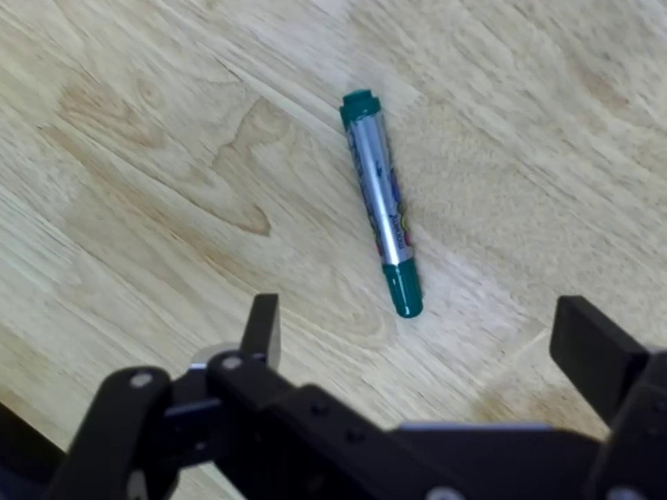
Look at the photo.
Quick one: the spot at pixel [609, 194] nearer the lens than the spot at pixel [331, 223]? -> yes
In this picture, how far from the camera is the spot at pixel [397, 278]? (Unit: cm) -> 26.2
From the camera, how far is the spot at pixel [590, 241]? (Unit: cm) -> 25.0
